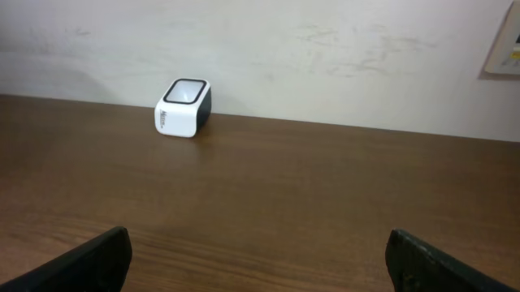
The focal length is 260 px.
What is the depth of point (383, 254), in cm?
30.5
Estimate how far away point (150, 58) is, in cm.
62.4
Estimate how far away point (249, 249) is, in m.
0.305
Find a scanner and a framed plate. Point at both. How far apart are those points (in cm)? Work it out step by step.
Scanner: at (183, 107), depth ~ 52.2 cm
Framed plate: at (506, 40), depth ~ 47.1 cm
Gap in the image plane ~ 60.6 cm
Depth gap = 52.2 - 47.1 = 5.1 cm
Straight-line distance = sqrt(gap in the image plane**2 + depth gap**2) = sqrt(60.6**2 + 5.1**2) = 60.8 cm
